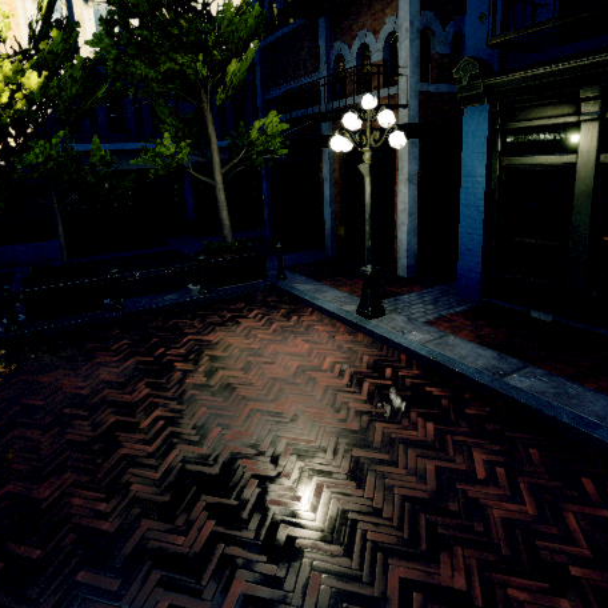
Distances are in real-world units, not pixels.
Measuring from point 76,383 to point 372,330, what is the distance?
4461mm

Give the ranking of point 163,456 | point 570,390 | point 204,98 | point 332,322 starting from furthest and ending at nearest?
point 204,98 → point 332,322 → point 570,390 → point 163,456

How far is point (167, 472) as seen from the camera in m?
4.26

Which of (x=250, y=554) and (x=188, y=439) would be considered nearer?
(x=250, y=554)

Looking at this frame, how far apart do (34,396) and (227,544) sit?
12.2 ft

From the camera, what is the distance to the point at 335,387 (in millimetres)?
5681

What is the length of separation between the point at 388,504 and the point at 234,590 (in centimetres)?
141

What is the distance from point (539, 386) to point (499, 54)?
17.1ft

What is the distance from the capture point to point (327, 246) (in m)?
12.5

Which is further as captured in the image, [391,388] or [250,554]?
[391,388]

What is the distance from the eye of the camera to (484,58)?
6.91m

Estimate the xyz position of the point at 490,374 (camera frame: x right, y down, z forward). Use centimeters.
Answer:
(231, 84, 561)

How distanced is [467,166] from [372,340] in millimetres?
3622

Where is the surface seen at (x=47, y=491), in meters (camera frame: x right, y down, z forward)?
(-2.38, 1.71, 4.05)

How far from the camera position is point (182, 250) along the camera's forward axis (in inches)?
558

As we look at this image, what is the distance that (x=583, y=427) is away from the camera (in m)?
4.53

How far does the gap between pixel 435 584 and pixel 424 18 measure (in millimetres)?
9734

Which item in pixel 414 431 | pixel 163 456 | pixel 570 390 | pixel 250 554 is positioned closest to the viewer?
pixel 250 554

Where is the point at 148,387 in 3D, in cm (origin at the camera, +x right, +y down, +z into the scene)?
(-210, 109, 580)

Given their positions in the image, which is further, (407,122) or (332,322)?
(407,122)

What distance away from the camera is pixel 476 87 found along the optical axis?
271 inches

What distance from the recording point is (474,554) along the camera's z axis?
341cm

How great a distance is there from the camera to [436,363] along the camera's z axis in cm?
598
